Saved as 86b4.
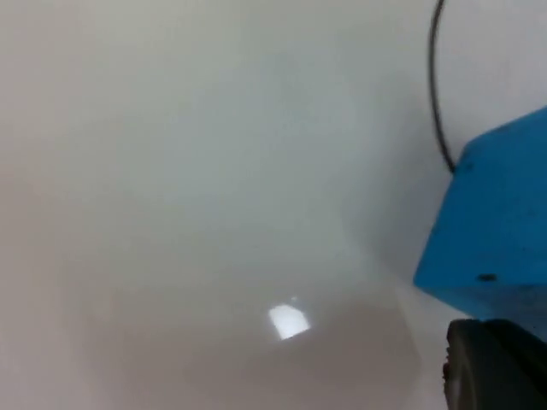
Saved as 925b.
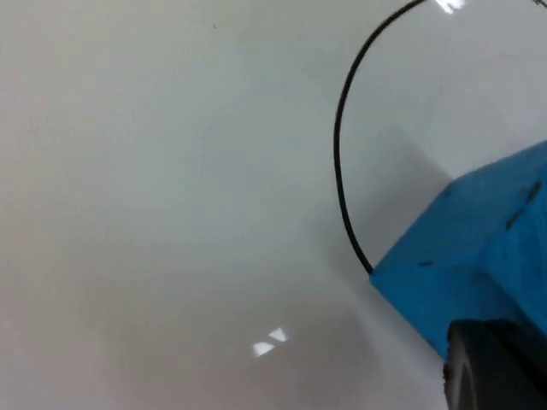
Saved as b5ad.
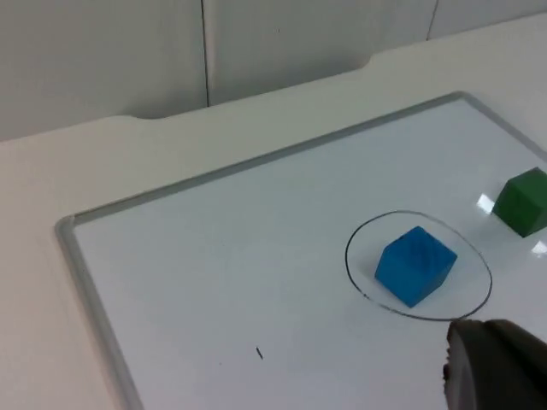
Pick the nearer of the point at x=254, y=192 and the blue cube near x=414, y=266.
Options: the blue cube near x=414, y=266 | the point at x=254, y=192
the blue cube near x=414, y=266
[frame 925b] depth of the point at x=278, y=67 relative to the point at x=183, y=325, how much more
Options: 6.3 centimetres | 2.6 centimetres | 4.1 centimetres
2.6 centimetres
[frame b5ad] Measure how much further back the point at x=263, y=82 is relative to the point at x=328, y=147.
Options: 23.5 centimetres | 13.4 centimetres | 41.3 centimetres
13.4 centimetres
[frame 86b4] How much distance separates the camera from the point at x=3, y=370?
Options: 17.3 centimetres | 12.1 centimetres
12.1 centimetres
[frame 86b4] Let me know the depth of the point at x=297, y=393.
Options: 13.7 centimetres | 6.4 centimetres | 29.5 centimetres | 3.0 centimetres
13.7 centimetres
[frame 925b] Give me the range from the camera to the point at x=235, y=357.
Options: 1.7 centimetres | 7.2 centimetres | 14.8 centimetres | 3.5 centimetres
14.8 centimetres
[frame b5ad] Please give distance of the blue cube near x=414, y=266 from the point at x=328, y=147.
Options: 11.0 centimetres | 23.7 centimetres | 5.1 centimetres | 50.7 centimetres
23.7 centimetres
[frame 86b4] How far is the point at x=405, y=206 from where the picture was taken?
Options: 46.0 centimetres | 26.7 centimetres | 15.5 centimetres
15.5 centimetres
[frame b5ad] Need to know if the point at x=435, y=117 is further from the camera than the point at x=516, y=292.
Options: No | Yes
Yes
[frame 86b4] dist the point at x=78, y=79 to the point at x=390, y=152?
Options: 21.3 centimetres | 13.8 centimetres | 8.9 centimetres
8.9 centimetres
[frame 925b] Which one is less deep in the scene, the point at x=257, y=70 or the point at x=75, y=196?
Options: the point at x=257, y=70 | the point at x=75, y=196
the point at x=75, y=196
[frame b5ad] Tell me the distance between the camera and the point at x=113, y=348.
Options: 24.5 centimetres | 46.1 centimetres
46.1 centimetres
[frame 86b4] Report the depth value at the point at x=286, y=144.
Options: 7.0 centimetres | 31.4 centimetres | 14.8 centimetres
14.8 centimetres
